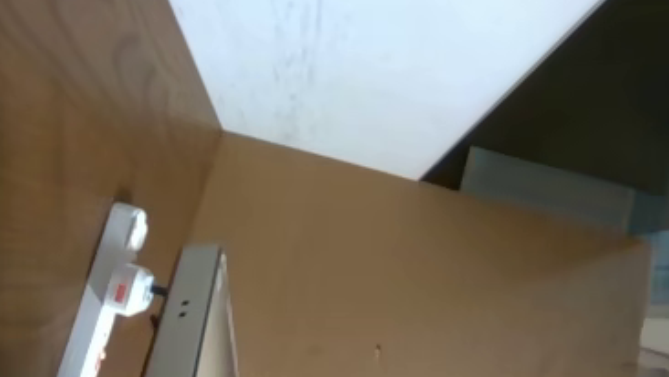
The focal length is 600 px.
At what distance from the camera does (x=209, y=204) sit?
1.04m

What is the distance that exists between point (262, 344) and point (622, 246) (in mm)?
628

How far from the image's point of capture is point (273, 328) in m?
1.00

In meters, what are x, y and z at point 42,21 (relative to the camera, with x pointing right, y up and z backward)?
(-0.192, 0.110, -0.374)

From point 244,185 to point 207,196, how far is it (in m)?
0.07

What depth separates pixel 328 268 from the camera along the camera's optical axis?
1.03 meters

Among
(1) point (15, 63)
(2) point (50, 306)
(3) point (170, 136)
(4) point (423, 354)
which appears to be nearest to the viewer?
(1) point (15, 63)

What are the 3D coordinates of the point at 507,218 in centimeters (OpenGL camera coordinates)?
(29.2, -5.3, -105.3)

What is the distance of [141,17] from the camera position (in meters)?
0.55

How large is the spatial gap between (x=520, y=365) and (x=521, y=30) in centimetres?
67.2

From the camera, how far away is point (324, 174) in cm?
106.2

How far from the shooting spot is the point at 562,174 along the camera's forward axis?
1.08 meters

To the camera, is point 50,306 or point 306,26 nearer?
point 50,306

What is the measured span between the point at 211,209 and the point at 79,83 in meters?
0.60

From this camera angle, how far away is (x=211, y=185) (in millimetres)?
1050

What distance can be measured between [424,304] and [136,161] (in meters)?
0.57

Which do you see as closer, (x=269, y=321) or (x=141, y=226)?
(x=141, y=226)

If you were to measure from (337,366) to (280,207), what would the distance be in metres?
0.29

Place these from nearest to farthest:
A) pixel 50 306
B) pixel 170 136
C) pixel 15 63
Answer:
pixel 15 63, pixel 50 306, pixel 170 136

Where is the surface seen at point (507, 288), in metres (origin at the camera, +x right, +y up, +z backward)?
(0.286, -0.168, -1.027)

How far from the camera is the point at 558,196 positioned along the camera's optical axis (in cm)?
107.9

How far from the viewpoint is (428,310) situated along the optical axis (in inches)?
40.05

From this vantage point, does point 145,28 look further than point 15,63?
Yes
